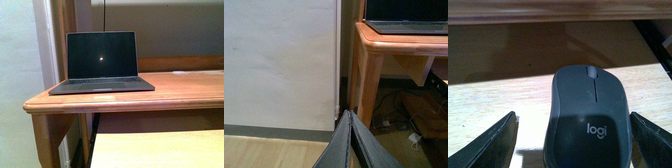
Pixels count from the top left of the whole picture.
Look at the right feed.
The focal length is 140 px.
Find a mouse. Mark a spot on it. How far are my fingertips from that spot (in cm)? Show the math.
Where the fingertips would meet: pixel (571, 116), depth ≈ 10.0 cm
Mouse: pixel (588, 119), depth ≈ 8.8 cm
Forward = object depth - fingertip depth = 8.8 - 10.0 = -1.2 cm
Right of the fingertips ≈ 1.0 cm
Down from the fingertips ≈ -0.1 cm
Distance = √(forward² + right² + down²) = √((-1.2)² + 1.0² + (-0.1)²) = 1.6 cm
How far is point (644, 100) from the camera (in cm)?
12.6
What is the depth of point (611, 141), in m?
0.083
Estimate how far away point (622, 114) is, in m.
0.093
